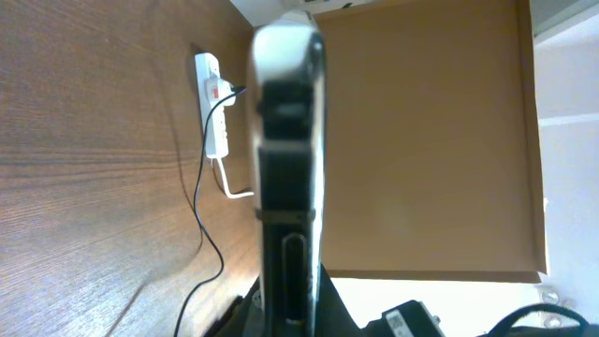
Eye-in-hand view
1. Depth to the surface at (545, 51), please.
The camera is 184.6 cm from the surface at (545, 51).
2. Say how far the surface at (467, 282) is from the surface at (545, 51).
It's about 175.7 cm.
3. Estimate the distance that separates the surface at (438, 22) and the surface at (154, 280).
Roughly 93.6 cm.
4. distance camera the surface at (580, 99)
I'd estimate 181.8 cm.
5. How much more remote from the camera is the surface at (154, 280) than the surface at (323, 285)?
I'd say 35.0 cm.
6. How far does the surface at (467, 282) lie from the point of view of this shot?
About 87.4 cm.
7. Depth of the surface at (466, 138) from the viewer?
Maybe 85.7 cm.
